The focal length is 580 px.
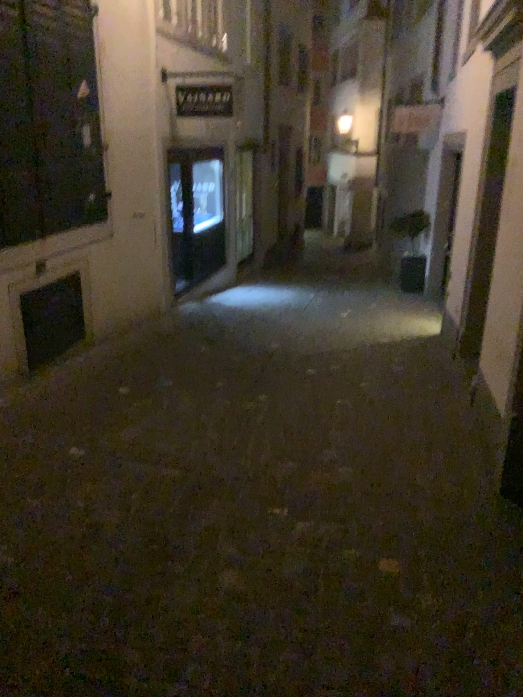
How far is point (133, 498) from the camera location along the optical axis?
281cm

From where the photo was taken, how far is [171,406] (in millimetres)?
3930

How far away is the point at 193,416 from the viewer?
151 inches

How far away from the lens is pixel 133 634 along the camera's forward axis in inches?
76.0

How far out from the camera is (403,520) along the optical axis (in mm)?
2652

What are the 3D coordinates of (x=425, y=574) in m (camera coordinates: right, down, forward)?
(0.65, 0.92, 2.27)

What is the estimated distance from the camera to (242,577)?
2254mm

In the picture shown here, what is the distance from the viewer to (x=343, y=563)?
2.32 m

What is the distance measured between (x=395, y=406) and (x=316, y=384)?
60 centimetres

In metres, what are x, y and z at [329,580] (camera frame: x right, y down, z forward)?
(0.27, 0.93, 2.25)

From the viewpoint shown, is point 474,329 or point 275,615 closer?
point 275,615

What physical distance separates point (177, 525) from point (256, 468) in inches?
25.9

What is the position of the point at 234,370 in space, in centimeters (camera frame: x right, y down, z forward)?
(-20, 23, 442)

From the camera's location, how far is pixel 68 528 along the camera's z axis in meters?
2.53

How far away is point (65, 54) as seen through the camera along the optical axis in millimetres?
4449

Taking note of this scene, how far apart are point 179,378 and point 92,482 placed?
1.35 metres

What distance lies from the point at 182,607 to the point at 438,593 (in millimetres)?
950

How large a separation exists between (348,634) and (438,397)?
2.47 metres

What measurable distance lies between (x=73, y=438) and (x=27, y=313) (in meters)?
1.47

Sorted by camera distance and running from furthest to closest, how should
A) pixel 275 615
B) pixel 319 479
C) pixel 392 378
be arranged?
1. pixel 392 378
2. pixel 319 479
3. pixel 275 615

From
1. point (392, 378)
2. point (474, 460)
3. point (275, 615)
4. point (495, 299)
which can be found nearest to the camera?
point (275, 615)

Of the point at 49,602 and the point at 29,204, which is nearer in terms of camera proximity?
the point at 49,602
